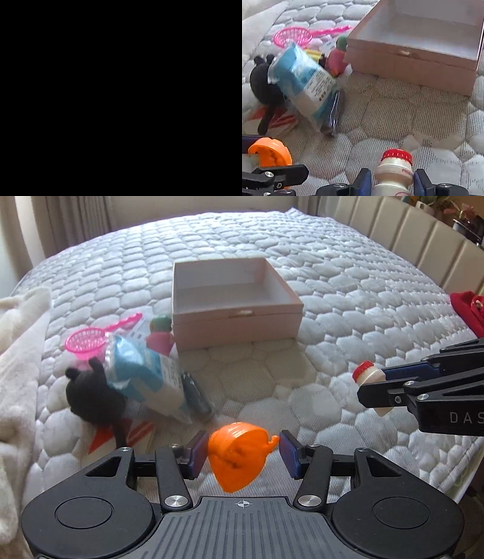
Prompt: What depth would a depth sensor at the camera report for point (421, 15) in cm? Tell me briefly.
Response: Estimated at 49.1 cm.

Prompt: For my depth test, please say which of point (454, 74) and point (254, 121) is the farther object. Tell me briefly.
Response: Point (254, 121), it's more distant.

Prompt: For point (433, 162) and the red-capped white bottle near (392, 187), which is farther from the camera? Tell me briefly.
Response: Looks like point (433, 162).

Prompt: Estimate the distance between the camera and point (407, 41). Measure in cm. Tell me briefly.
Response: I'd say 45.0 cm.

Prompt: Camera distance of point (473, 11) in cm? Tell me briefly.
Response: Somewhere near 42.3 cm.

Prompt: Distance of point (458, 26) from the lens in cm? Tell me briefly.
Response: It's roughly 45.1 cm from the lens.

